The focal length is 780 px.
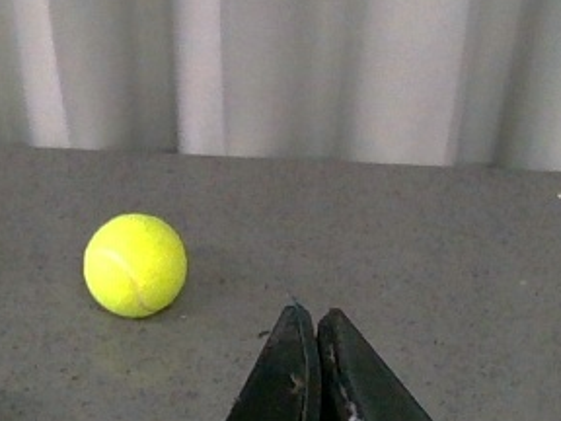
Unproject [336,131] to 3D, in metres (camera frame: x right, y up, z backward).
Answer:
(0.051, 0.075, -0.733)

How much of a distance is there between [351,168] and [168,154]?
167 mm

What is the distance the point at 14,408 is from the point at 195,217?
0.223 meters

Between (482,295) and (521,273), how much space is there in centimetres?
4.4

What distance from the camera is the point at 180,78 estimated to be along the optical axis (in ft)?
2.228

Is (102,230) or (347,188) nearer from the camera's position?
(102,230)

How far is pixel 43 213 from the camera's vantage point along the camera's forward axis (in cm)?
61.8

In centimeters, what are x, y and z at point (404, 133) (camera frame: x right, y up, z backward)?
(11.0, 7.0, -70.2)

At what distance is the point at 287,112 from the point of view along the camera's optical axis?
0.706m

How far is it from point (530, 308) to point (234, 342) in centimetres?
20.7

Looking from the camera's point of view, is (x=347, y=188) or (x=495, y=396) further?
(x=347, y=188)

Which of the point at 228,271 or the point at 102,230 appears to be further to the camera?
the point at 228,271

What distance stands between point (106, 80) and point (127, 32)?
0.156 feet

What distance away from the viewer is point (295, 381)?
0.084m

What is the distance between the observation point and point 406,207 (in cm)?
64.9

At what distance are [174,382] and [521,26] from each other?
0.429m

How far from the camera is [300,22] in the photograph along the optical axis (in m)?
0.659

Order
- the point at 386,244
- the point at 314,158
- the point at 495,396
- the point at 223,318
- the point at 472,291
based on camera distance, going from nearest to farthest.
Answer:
the point at 495,396
the point at 223,318
the point at 472,291
the point at 386,244
the point at 314,158

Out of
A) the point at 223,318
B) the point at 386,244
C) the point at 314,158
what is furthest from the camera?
the point at 314,158

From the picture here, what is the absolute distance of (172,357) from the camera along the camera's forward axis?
49.1 cm

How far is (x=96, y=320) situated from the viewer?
515 mm

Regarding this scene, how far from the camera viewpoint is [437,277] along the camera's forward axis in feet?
1.879

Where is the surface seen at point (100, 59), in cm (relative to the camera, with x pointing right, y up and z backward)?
(-15.8, 13.3, -66.5)
